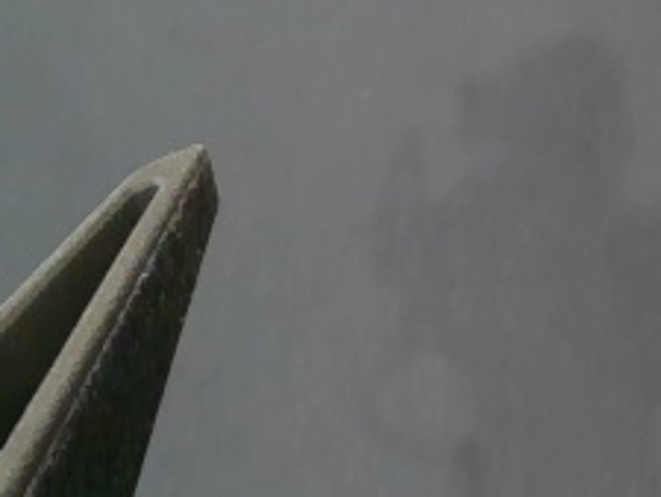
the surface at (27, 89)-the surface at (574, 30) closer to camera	The surface at (574, 30)
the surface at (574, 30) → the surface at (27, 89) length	0.221 m
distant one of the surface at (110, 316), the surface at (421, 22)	The surface at (421, 22)
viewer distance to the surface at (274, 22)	0.383 m
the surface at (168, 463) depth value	0.352 m
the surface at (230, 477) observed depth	0.343 m
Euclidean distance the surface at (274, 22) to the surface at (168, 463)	0.171 m
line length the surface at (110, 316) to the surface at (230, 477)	0.258 m
